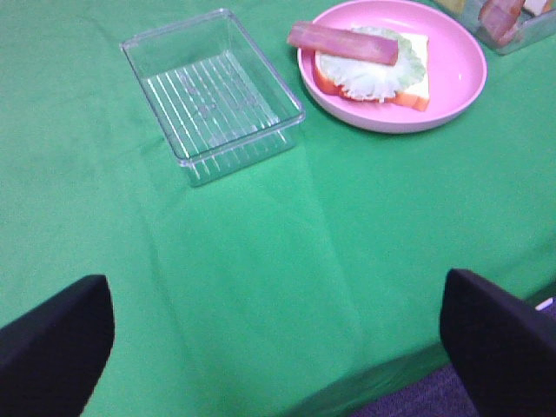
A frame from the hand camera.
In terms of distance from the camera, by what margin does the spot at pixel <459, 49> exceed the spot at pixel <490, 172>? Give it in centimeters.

Approx. 7.7 centimetres.

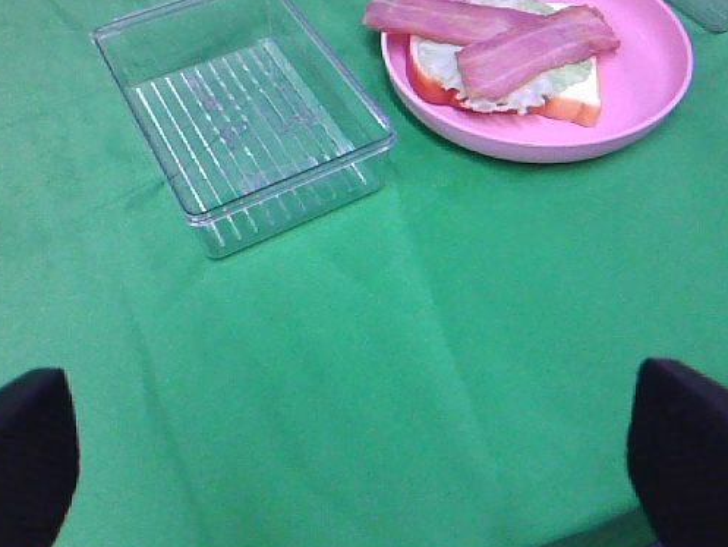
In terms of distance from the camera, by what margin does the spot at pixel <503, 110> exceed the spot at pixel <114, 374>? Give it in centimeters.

Approx. 8.1 centimetres.

